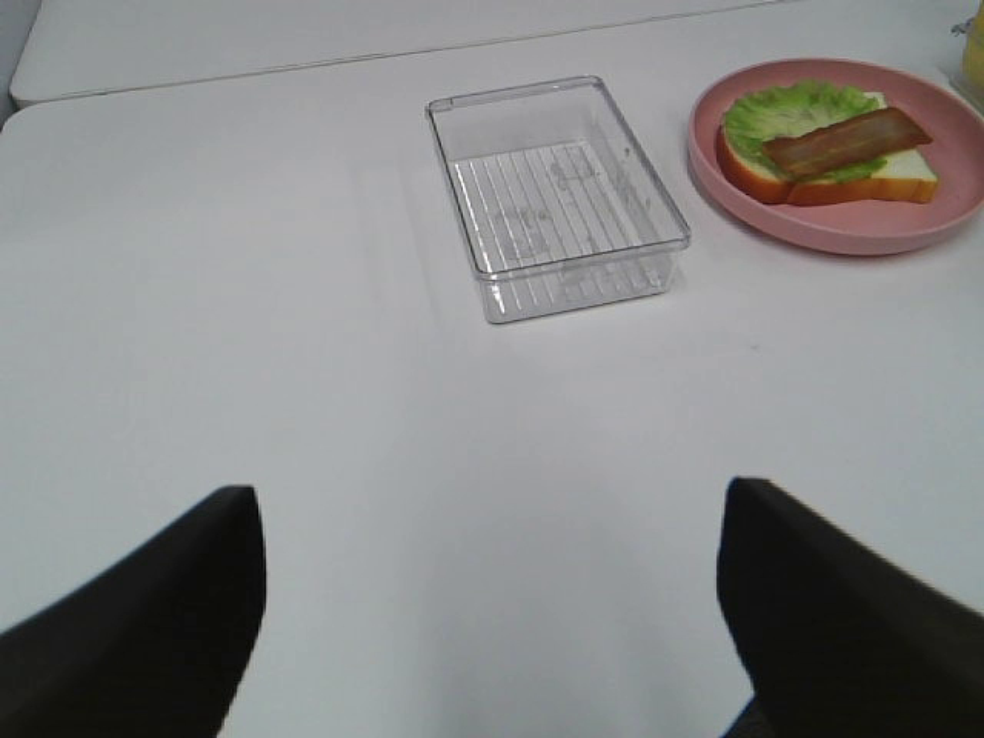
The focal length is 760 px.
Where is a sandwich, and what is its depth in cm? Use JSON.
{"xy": [811, 142], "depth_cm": 53.8}
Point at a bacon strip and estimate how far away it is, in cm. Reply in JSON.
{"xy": [872, 134], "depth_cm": 53.9}
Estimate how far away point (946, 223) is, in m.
0.484
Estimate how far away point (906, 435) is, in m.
0.415
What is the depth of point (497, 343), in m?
0.465
